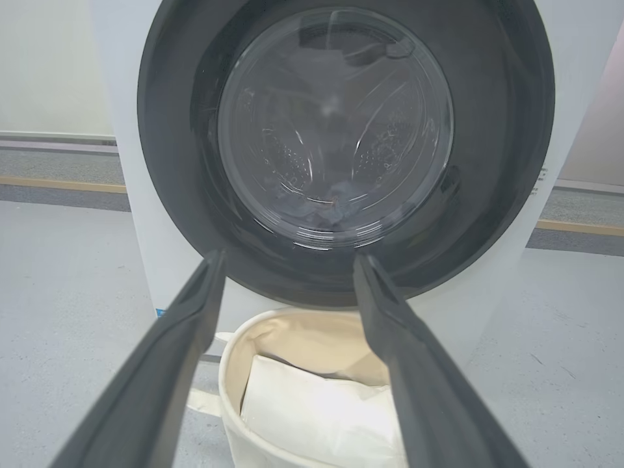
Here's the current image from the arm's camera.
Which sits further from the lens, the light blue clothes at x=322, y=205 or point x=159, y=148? The light blue clothes at x=322, y=205
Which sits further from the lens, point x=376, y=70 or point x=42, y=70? Point x=42, y=70
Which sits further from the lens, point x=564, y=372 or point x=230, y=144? Point x=564, y=372
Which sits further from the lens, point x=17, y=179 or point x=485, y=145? Point x=17, y=179
